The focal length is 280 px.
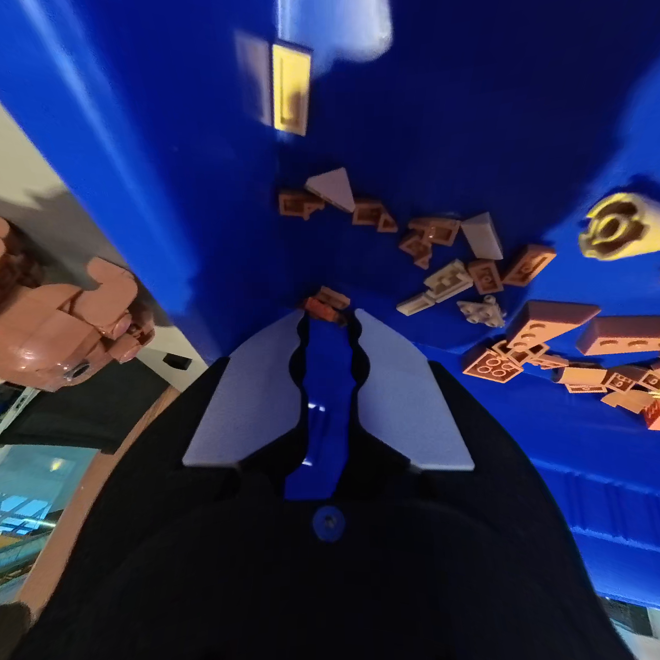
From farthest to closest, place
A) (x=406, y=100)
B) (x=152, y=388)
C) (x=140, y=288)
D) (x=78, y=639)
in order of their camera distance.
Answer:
(x=152, y=388) > (x=140, y=288) > (x=406, y=100) > (x=78, y=639)

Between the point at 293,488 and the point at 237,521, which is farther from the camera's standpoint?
the point at 293,488

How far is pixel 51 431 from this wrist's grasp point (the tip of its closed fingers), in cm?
80.3

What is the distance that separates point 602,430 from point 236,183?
219 mm

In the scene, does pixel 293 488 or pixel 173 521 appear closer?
pixel 173 521

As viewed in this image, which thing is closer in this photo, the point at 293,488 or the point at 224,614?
the point at 224,614

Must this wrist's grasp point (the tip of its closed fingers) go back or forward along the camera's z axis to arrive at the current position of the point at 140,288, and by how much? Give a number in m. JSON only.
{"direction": "forward", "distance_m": 0.040}

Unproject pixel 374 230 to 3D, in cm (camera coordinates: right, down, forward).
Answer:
(1.5, -3.5, 9.6)

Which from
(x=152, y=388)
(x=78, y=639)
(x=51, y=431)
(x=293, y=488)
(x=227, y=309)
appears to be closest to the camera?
(x=78, y=639)

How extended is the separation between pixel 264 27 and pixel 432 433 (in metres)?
0.095

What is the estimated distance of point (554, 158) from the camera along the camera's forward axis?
0.218 ft

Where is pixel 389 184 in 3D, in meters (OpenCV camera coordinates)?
(0.017, -0.043, 0.081)

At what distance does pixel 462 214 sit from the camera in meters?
0.084

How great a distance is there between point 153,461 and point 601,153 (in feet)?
0.407

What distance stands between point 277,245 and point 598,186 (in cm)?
9.5

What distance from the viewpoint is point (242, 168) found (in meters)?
0.064

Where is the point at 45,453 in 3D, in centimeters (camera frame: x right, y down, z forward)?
(-327.4, 142.8, 319.1)

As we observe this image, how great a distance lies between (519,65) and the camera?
54 millimetres

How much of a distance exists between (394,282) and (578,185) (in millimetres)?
62

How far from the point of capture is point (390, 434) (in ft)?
0.231

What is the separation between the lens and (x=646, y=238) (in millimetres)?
67

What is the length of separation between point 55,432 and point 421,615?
2.876ft

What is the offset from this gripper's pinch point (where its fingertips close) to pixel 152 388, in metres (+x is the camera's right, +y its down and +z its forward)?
(-0.587, 0.203, 0.771)

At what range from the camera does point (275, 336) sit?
0.347 ft

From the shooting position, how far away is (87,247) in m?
0.152

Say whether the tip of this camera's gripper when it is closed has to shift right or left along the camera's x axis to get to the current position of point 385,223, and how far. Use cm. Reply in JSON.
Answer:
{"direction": "right", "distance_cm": 1.8}

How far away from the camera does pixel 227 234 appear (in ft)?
0.223
